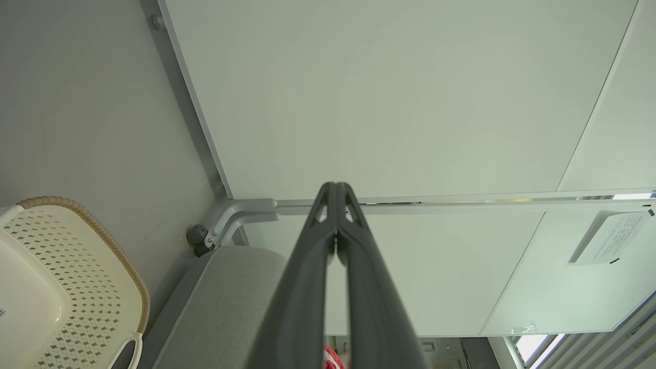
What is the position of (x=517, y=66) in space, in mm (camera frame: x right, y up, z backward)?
(483, 278, -627)

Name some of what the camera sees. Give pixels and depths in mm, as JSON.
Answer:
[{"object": "seat", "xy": [230, 302], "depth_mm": 592}, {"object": "basket", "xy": [77, 277], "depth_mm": 404}]

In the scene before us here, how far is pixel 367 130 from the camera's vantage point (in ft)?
2.474

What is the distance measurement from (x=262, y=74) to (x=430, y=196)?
2.199 feet

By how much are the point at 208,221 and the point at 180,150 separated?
273 mm

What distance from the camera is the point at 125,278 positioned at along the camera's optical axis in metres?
0.408

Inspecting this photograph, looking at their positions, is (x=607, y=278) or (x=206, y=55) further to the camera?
(x=607, y=278)

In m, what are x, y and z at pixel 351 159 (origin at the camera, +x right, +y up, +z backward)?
(0.074, 0.053, -0.810)

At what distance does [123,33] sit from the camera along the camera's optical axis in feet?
1.844

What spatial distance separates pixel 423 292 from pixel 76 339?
121.9 cm

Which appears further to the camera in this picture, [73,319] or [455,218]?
[455,218]

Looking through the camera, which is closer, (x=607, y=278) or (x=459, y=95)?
(x=459, y=95)

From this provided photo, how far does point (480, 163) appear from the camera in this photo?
2.605ft

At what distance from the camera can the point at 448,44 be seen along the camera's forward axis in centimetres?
61.2

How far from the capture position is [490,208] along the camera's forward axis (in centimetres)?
89.7

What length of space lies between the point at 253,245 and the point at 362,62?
82.0 centimetres

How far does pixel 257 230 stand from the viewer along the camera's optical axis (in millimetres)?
1006

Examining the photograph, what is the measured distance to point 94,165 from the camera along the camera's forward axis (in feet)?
1.610
